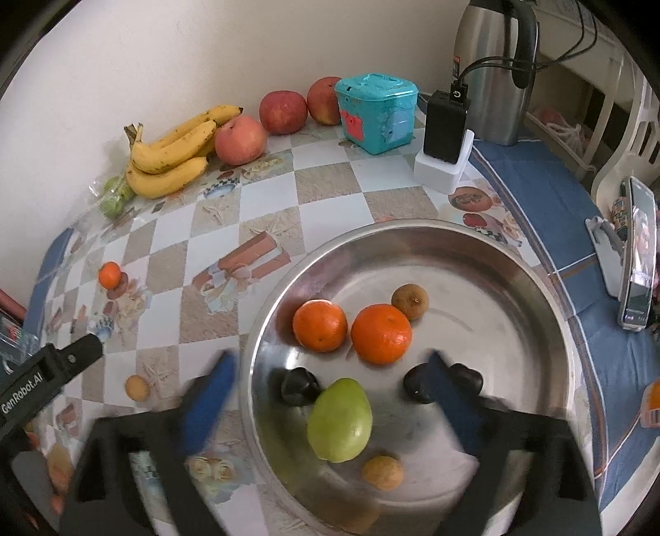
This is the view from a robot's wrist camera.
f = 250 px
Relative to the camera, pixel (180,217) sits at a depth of 281 mm.
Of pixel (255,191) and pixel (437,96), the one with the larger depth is pixel (255,191).
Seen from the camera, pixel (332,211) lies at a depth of 241 mm.
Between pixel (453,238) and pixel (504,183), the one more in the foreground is pixel (453,238).
